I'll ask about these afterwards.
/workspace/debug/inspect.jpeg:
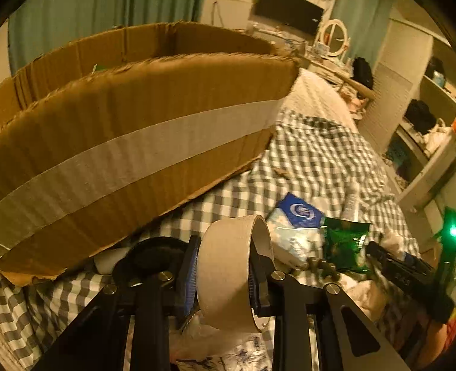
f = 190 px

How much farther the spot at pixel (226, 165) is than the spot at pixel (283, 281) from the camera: 80 mm.
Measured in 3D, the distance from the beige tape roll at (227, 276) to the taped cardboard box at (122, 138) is 81 mm.
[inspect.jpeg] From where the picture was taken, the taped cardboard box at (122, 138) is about 66 mm away.
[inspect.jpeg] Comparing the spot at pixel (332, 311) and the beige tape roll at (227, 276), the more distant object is the beige tape roll at (227, 276).
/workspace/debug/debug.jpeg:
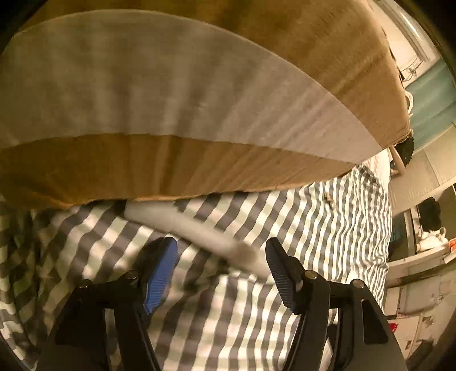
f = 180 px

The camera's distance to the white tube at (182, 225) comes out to 114 mm.
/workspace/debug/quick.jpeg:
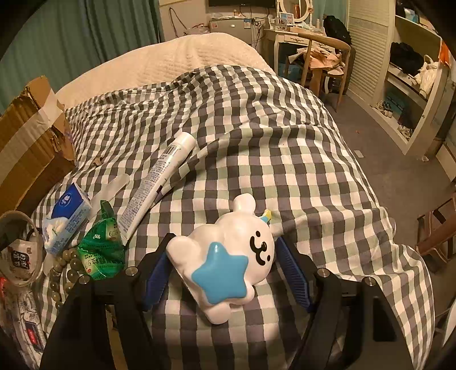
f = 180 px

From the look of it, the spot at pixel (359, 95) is 1435 mm from the camera.
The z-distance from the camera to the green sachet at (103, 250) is 94 mm.
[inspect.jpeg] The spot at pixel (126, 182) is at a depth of 83 mm.
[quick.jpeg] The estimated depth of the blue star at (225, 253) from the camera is 78 mm.
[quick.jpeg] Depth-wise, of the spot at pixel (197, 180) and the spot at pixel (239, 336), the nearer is the spot at pixel (239, 336).
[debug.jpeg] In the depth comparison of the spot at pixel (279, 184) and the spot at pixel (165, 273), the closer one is the spot at pixel (165, 273).
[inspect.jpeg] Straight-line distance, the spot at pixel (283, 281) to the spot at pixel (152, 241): 99 mm.
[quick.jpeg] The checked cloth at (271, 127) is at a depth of 146 mm.
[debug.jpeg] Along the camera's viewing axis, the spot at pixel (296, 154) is 67 mm out.
